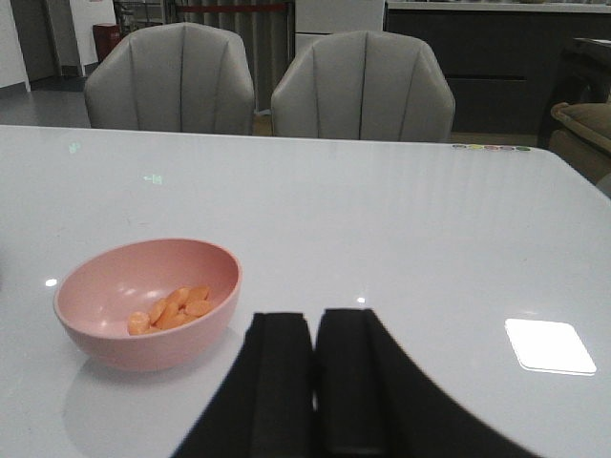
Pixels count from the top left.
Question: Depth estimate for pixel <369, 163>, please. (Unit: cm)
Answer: ~77.9 cm

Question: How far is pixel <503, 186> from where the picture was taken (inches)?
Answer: ~27.4 in

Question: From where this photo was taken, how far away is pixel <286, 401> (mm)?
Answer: ~86 mm

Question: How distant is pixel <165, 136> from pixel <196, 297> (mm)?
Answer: ~572 mm

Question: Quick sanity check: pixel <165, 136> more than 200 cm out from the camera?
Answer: no

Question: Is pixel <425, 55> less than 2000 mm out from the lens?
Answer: yes

